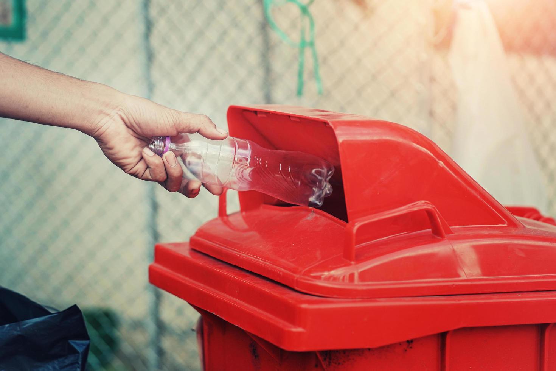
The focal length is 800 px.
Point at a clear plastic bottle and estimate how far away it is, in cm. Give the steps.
Location: (250, 167)
Edge pixels: (151, 143), (331, 187)
Size in pixels = √((331 - 151)² + (187 - 143)²) = 185 px
Actual size ≈ 23.2 cm
Distance = focal length × actual size / size in pixels = 800 × 23.2 / 185 = 100.3 cm
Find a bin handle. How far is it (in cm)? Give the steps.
Location: (406, 209)
Edge pixels: (345, 236), (439, 213)
Size in pixels = √((439 - 345)² + (236 - 213)²) = 97 px
Actual size ≈ 9.9 cm
Distance = focal length × actual size / size in pixels = 800 × 9.9 / 97 = 81.6 cm
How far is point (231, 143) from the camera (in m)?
0.988
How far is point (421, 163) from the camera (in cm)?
84.4
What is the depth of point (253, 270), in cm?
85.3
